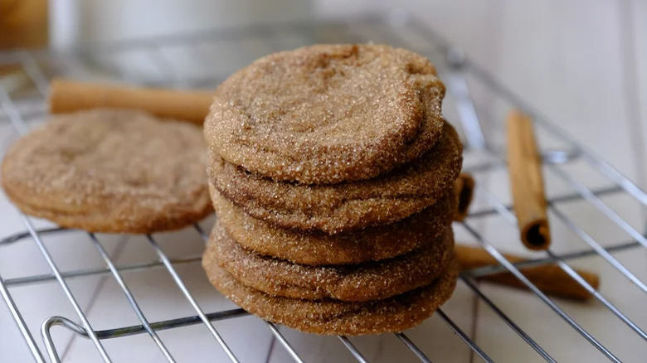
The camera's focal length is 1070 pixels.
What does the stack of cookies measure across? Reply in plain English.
Maybe 0.087 m.

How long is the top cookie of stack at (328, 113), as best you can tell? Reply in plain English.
It's 0.072 m long.

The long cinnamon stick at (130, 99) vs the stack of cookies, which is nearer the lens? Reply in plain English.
The closer one is the stack of cookies.

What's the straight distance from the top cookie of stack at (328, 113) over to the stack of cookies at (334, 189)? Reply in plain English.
Roughly 0.029 m.

